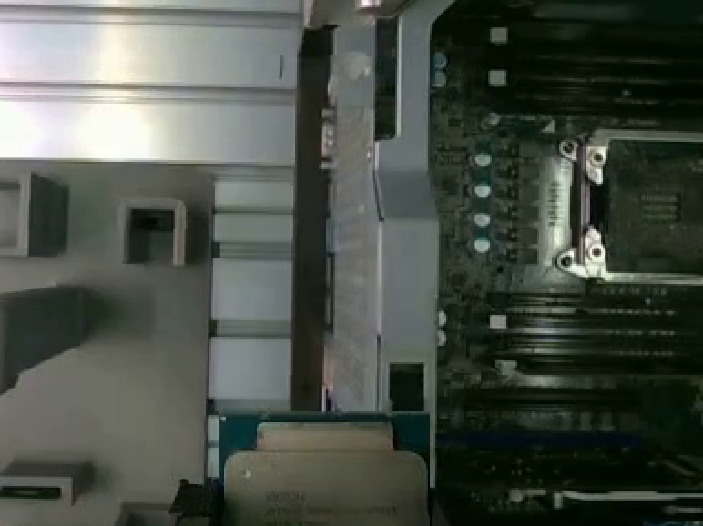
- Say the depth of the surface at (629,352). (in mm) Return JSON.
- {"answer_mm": 370}
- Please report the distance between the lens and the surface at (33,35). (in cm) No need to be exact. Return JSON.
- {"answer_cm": 35}
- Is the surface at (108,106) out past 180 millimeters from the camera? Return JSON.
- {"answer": true}
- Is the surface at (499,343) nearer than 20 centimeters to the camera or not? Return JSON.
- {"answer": false}
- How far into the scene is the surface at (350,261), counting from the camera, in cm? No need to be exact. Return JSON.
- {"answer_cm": 26}
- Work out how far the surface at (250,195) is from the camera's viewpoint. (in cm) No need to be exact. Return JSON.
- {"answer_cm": 36}
